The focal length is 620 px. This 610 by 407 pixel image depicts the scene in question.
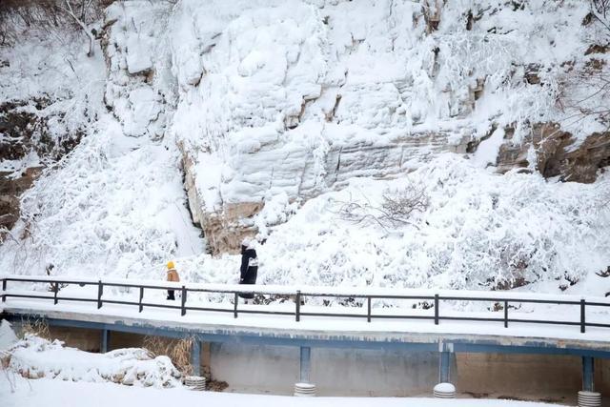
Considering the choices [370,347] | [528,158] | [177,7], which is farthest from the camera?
[177,7]

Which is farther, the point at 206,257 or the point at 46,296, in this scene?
the point at 206,257

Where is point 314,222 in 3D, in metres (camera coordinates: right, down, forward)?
(0.31, 0.66, 21.19)

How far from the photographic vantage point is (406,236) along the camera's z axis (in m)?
19.6

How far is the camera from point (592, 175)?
21188mm

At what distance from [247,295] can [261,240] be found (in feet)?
17.9

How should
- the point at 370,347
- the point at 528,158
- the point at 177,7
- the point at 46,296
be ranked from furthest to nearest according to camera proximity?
the point at 177,7 → the point at 528,158 → the point at 46,296 → the point at 370,347

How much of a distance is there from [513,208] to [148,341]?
1180cm

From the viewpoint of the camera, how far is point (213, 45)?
81.4 ft

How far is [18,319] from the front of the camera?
56.5ft

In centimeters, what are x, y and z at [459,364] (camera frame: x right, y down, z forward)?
(381, 397, 1516)

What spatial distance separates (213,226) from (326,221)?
4.38m

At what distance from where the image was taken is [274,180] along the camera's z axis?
73.0 feet

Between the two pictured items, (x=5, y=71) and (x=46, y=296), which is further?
(x=5, y=71)

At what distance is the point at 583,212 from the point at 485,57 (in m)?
7.21

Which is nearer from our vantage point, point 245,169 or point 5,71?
point 245,169

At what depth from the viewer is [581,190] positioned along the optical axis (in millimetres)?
20094

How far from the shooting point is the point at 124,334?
1788 cm

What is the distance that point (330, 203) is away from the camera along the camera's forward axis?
21.8 m

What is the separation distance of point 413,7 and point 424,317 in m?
14.6

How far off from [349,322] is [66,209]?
48.4 feet

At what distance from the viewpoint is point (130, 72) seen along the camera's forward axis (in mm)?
28359

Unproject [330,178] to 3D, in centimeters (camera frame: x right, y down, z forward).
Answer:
(92, -91, 2250)
